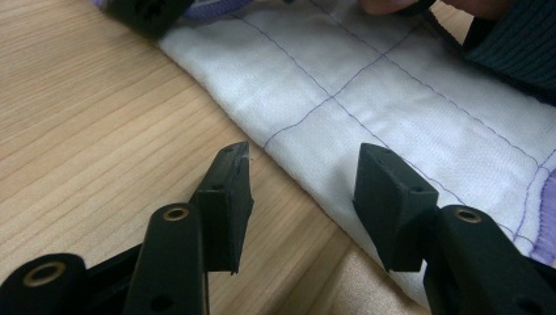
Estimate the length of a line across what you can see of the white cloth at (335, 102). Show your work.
Real span ≈ 16.7 cm
Edge pixels: (207, 21), (538, 231)
Apparent span = sqrt((538 - 207)^2 + (231 - 21)^2) = 392 px
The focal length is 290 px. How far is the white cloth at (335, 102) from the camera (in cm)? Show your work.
Depth = focal length * real span / apparent span = 290 * 16.7 / 392 = 12.4 cm
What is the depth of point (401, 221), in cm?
7.2
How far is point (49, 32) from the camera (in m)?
0.143
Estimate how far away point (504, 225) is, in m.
0.108
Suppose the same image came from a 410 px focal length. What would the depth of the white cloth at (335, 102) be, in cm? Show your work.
Depth = focal length * real span / apparent span = 410 * 16.7 / 392 = 17.5 cm
